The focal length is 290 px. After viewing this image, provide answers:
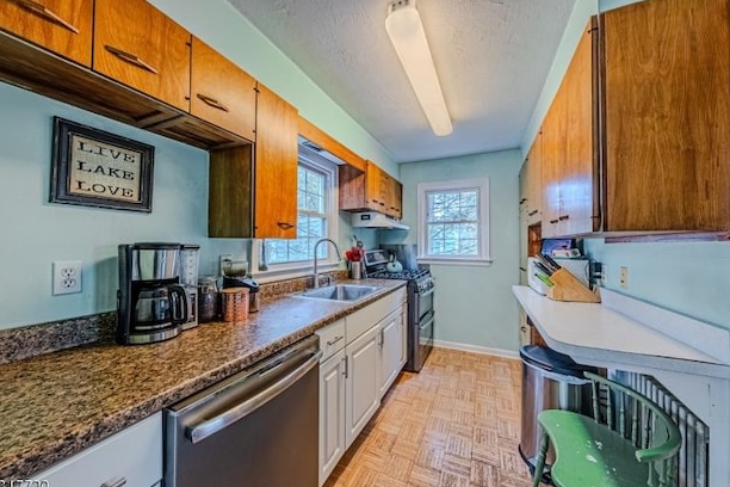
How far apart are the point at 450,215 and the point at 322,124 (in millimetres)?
2231

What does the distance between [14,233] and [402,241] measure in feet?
11.6

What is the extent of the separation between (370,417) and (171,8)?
2.52 m

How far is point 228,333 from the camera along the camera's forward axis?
1.20 metres

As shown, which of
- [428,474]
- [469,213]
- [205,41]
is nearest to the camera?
[205,41]

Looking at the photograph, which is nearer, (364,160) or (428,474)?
(428,474)

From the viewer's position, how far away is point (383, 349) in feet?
7.54

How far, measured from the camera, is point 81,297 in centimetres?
107

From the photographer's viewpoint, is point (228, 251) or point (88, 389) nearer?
point (88, 389)

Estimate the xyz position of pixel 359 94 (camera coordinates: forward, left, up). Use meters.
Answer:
(2.34, 0.04, 1.19)

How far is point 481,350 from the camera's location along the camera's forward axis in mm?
3608

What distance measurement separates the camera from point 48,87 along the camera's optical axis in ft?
3.16

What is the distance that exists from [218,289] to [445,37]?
1875mm

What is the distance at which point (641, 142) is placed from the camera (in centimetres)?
93

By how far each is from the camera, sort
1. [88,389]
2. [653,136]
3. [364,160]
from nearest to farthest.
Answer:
[88,389], [653,136], [364,160]

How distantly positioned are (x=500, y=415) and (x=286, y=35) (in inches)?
118

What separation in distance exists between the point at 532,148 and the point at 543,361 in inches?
63.7

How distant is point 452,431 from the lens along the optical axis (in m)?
2.06

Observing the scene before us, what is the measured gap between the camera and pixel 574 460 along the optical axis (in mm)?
1083

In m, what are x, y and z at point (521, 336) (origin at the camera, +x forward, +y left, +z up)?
(3.05, -1.64, -0.97)

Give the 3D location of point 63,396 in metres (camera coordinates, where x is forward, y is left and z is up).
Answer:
(0.71, 0.73, -0.37)

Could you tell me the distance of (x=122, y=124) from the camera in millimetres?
1200

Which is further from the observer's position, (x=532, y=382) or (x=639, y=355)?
(x=532, y=382)
